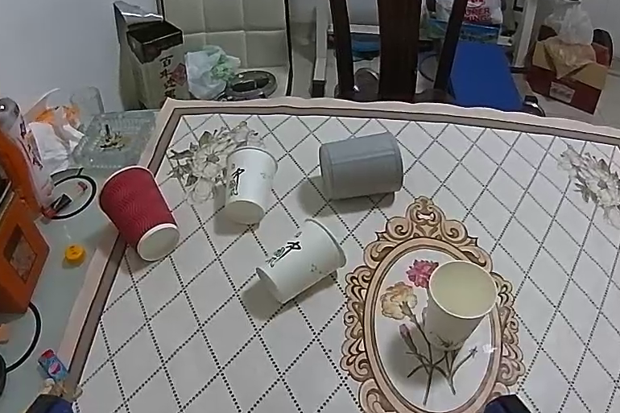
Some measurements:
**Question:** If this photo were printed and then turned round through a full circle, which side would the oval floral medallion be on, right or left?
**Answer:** Right

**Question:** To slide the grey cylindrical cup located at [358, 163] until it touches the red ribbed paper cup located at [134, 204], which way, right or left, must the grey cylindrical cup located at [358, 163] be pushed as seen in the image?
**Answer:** Left

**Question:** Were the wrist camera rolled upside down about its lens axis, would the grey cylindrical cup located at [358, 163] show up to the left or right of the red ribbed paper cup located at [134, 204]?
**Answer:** Left

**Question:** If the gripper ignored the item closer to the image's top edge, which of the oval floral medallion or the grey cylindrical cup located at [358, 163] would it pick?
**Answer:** The oval floral medallion

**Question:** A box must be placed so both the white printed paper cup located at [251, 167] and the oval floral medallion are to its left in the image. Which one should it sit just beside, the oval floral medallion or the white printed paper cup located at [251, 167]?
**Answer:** The oval floral medallion

